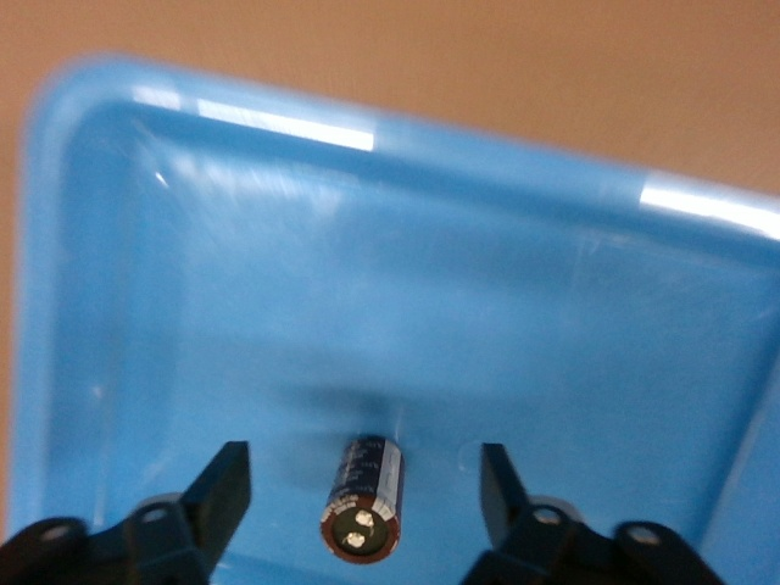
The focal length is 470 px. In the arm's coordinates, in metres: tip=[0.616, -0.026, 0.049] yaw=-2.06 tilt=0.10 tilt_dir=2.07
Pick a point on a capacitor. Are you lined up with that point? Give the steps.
Capacitor: at (362, 492)
Where the gripper would land: (376, 417)
Error right in the image ≈ -0.001 m
Error up in the image ≈ -0.011 m
Image right, in the arm's axes = (cos(yaw), sin(yaw)) = (cos(-2.06), sin(-2.06)) = (-0.470, -0.883)
Image up, in the arm's axes = (-sin(yaw), cos(yaw)) = (0.883, -0.470)
Move = error right × image right + error up × image up = -0.001 × (-0.470, -0.883) + (-0.011) × (0.883, -0.470) = (-0.009, 0.006) m
New position = tip + move = (0.616, -0.026) + (-0.009, 0.006) = (0.607, -0.020) m
Distance to move = √((-0.009)² + 0.006²) = 0.011 m
Lined up (within 0.02 m)? 0.011 < 0.02, so yes
